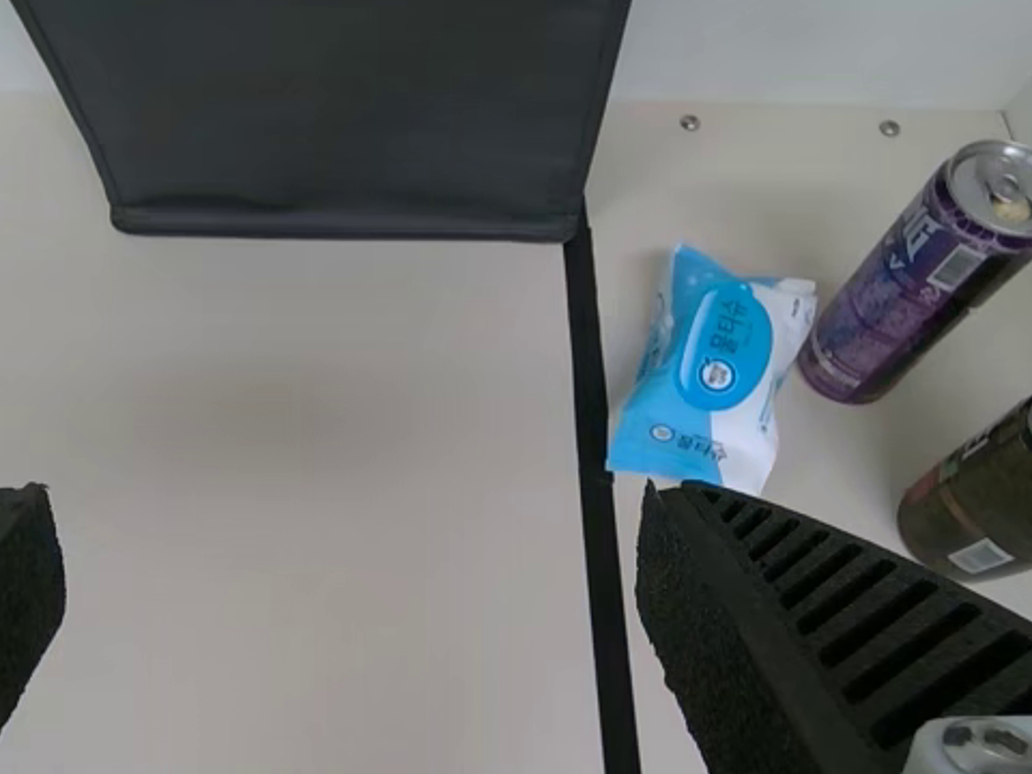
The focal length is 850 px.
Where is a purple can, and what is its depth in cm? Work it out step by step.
Position in the image: (925, 284)
Edges: (890, 226), (966, 311)
Apparent span = sqrt((966 - 890)^2 + (311 - 226)^2) = 114 px
True span ≈ 5.5 cm
Depth = focal length * true span / apparent span = 850 * 5.5 / 114 = 41.0 cm
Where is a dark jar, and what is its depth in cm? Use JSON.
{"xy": [1009, 484], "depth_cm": 37.9}
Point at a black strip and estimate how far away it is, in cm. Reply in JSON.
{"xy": [607, 583], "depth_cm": 45.2}
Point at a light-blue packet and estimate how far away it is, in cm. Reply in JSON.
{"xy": [719, 373], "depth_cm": 44.4}
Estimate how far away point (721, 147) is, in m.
0.589
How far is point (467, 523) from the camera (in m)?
0.465
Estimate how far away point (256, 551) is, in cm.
45.7
